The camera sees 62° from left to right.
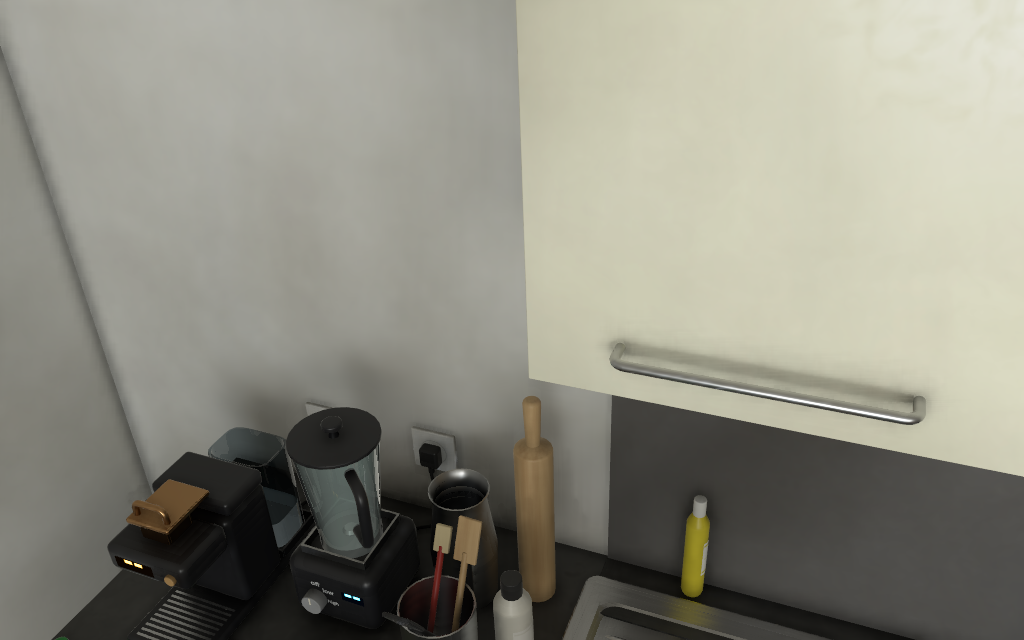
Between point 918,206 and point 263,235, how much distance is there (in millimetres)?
1060

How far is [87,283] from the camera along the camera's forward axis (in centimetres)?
166.2

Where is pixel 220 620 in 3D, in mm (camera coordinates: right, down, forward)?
(-468, 483, 1380)

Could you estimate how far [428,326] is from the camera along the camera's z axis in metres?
1.387

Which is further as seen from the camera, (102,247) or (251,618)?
(102,247)

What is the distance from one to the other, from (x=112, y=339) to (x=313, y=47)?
33.20 inches

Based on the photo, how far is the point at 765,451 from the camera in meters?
1.253

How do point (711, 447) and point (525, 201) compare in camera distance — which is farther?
point (711, 447)

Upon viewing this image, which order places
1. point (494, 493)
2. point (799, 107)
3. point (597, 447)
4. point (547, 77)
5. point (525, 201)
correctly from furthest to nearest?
point (494, 493) → point (597, 447) → point (525, 201) → point (547, 77) → point (799, 107)

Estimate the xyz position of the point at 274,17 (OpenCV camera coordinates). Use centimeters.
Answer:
(-33.4, -42.6, 120.9)

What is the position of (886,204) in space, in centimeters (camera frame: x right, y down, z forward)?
(28.6, -8.8, 65.5)

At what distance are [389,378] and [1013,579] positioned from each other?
38.94 inches

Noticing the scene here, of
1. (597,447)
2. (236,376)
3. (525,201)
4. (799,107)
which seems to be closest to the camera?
(799,107)

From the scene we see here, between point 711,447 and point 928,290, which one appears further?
point 711,447

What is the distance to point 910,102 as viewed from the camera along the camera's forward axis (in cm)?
61.4

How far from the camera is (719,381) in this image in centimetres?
75.2

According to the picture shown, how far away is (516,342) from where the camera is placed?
1.334 metres

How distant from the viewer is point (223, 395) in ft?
5.496

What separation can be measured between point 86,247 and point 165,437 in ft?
1.454

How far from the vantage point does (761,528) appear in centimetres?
132.6

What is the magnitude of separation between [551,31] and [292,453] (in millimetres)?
788

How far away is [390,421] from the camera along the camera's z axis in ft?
5.026

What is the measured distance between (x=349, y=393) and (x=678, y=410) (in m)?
0.598
